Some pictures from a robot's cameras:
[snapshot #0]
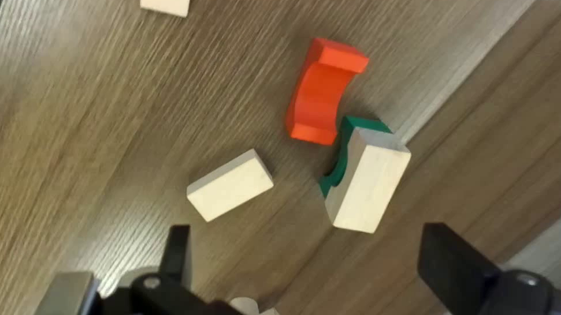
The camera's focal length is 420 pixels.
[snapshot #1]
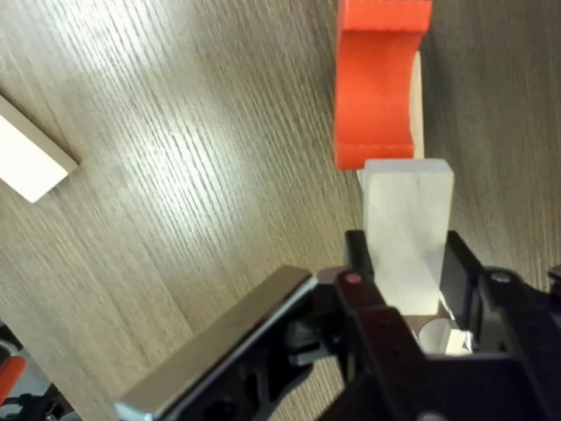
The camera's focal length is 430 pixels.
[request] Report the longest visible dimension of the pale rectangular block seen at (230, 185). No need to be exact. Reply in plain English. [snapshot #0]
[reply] Roughly 0.06m at its longest.
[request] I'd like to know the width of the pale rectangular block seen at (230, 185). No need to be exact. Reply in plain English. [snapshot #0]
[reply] I'd put it at 0.03m.
